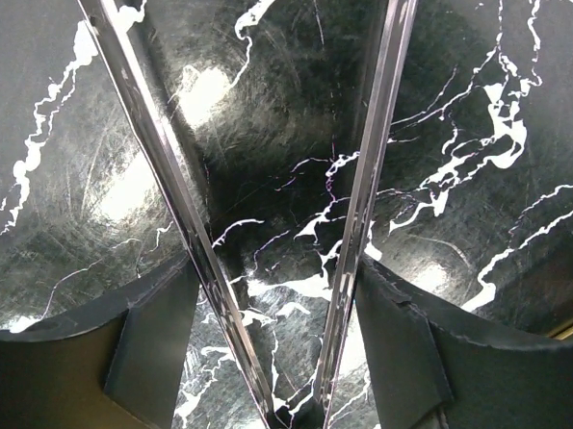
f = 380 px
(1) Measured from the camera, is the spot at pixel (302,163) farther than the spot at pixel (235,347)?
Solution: No
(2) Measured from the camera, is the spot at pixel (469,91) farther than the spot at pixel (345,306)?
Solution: No
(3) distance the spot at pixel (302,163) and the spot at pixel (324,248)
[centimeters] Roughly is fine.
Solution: 4
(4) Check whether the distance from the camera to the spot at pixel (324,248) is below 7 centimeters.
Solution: No
